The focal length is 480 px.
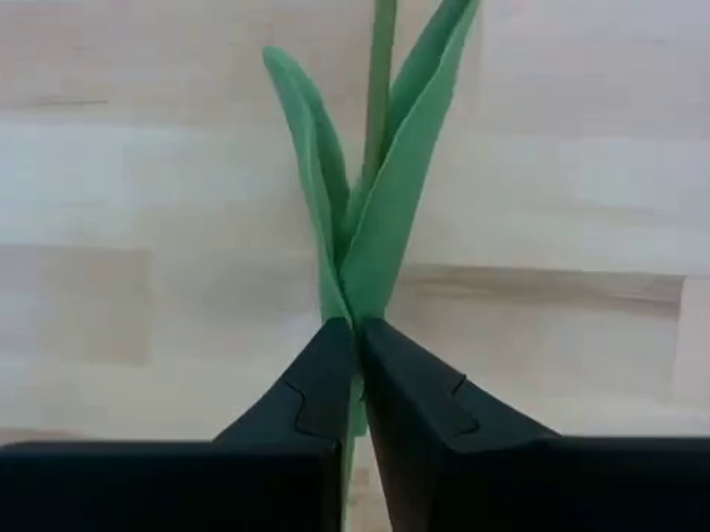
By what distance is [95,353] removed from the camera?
18.6cm

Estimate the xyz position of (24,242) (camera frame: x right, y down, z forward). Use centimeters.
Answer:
(-13.3, -1.0, 18.3)

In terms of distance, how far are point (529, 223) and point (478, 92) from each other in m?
0.049

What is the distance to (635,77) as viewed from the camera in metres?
0.165

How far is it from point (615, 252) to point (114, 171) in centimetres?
18.5

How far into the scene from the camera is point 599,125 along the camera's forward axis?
0.168 metres

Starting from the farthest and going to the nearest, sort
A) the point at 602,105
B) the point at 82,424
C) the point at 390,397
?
1. the point at 82,424
2. the point at 602,105
3. the point at 390,397

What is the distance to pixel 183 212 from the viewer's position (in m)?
0.178

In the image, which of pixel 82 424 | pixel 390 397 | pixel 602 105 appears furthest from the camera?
pixel 82 424

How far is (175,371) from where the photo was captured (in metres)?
0.185

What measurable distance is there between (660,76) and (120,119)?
0.623 feet

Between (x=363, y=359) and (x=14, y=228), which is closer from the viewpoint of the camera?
(x=363, y=359)

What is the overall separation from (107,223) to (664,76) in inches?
8.03

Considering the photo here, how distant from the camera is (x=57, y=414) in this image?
19.0cm

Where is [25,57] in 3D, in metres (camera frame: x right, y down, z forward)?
(-0.127, -0.081, 0.175)

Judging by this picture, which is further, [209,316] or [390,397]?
[209,316]

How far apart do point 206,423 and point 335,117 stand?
127mm

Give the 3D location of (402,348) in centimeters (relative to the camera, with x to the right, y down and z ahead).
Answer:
(0.8, 1.5, 8.9)

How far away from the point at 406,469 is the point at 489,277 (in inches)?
4.36

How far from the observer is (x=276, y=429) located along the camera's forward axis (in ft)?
0.197

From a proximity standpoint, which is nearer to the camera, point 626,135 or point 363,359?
point 363,359

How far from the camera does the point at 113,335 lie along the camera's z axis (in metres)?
0.185

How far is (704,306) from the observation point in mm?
172
